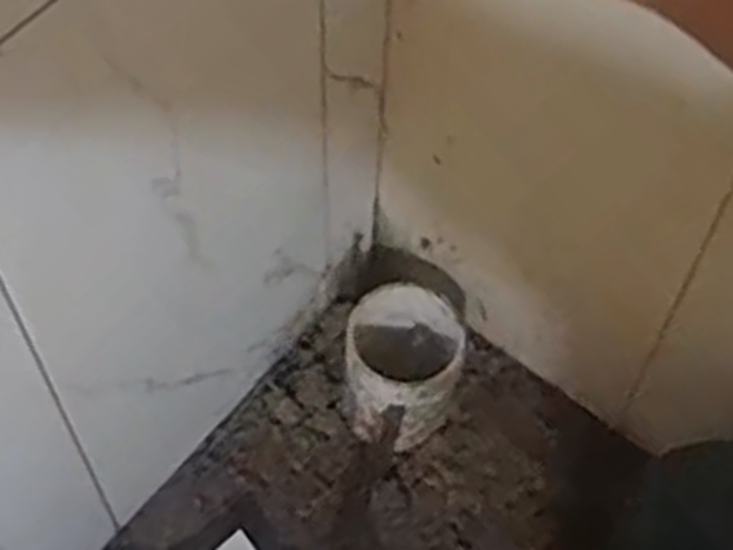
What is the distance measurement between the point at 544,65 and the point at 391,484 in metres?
0.386

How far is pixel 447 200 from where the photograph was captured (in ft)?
2.804

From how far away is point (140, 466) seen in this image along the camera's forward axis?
31.10 inches

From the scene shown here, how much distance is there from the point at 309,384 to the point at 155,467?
17.8 cm

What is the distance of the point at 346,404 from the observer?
3.102 ft

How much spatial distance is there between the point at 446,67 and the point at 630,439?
35.9 cm

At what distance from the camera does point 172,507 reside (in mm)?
880

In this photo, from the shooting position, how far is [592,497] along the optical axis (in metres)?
0.941

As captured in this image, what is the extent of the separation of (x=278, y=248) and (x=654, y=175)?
29.2cm

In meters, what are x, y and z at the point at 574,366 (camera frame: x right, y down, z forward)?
(0.163, 0.071, 0.903)

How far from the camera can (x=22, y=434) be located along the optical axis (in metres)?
0.681

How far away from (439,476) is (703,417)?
0.223 meters

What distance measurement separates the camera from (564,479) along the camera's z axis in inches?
37.29

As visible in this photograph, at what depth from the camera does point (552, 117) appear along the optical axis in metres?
0.727

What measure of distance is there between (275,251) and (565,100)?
26.1cm

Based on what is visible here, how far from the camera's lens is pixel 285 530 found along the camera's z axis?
89.4cm

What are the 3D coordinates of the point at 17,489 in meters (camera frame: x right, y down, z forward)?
(-0.215, 0.131, 0.706)

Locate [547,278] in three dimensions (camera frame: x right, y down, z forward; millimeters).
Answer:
(133, 2, 841)
